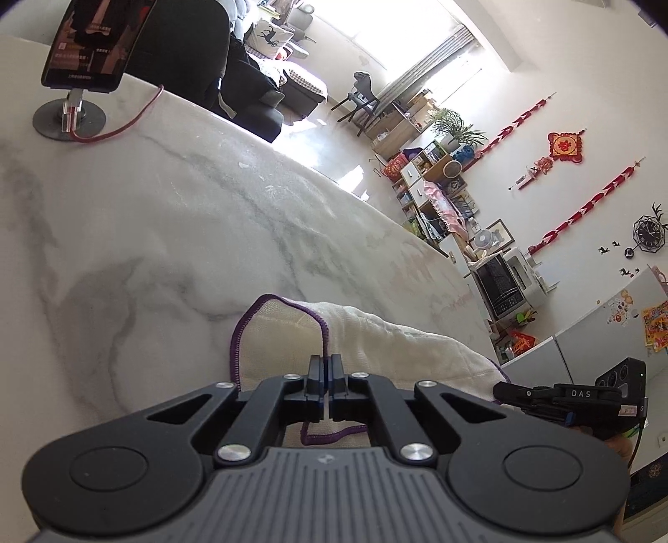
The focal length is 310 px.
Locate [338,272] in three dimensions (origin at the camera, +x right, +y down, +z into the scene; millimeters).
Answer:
(14, -17, 341)

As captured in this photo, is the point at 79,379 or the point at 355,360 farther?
the point at 355,360

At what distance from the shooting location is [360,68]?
3906 mm

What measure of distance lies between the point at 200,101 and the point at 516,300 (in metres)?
2.173

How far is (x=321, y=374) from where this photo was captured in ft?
0.381

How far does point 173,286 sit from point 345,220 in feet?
0.922

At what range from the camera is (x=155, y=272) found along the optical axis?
7.55 inches

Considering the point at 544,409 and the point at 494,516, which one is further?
the point at 544,409

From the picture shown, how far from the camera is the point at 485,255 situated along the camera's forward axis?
2.465 m

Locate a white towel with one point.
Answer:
(401, 355)

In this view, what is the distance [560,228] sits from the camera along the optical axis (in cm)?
198.4

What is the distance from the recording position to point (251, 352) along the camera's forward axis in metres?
0.207

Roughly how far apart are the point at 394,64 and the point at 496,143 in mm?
2357

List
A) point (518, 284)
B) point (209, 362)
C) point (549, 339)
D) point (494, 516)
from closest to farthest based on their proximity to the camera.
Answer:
point (494, 516), point (209, 362), point (549, 339), point (518, 284)

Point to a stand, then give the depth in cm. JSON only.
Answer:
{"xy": [87, 123], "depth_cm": 20.1}

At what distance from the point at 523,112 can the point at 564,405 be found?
3.737m

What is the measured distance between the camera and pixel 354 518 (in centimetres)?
4.1

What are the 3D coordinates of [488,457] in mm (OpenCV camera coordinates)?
(35, 36, 52)

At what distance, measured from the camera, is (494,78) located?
9.974ft
